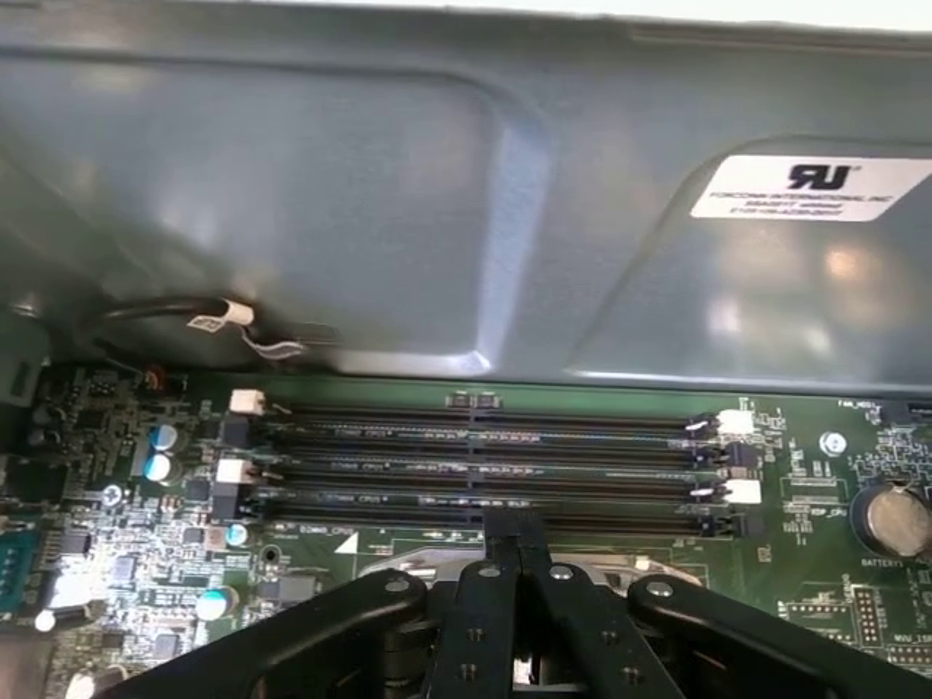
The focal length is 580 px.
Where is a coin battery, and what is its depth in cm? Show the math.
Location: (893, 517)
Opposite edges: (890, 482), (890, 555)
Size in the image = 555 - 482 = 73 px
Actual size ~ 2.2 cm
Depth = focal length * actual size / size in the image = 580 * 2.2 / 73 = 17.5 cm
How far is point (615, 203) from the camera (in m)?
0.091
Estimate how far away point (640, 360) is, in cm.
16.8
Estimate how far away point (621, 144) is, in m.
0.077
